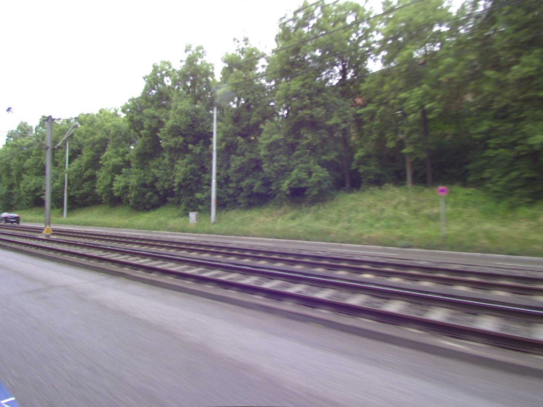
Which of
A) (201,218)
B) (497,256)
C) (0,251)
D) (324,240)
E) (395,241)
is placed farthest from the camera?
(201,218)

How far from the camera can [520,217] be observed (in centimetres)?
1710

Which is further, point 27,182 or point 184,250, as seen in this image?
point 27,182

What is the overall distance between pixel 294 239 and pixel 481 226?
9773mm

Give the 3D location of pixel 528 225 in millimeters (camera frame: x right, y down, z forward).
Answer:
(11487, 951, 16026)

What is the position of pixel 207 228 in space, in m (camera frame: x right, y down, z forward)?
(-5.08, 1.94, 26.65)

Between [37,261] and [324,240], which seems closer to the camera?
[37,261]

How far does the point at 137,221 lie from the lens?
34.5m

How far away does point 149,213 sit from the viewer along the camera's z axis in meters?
35.5

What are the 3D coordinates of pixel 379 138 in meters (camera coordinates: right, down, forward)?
(7.66, -4.53, 24.74)

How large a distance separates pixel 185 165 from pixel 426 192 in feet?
68.1

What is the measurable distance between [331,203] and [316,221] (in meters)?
2.71

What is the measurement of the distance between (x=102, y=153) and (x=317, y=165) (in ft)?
115

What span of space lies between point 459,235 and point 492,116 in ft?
23.6

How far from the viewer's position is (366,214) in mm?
21225

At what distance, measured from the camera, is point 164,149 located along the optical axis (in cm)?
3890

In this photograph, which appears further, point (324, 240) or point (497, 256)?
point (324, 240)

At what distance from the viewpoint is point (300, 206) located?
85.6ft

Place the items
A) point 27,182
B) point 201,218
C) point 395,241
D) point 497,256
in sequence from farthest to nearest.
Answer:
1. point 27,182
2. point 201,218
3. point 395,241
4. point 497,256

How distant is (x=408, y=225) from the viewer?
19.2 meters

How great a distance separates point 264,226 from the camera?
80.3 ft

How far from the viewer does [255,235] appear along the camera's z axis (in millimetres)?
23365

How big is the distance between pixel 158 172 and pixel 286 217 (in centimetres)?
1674
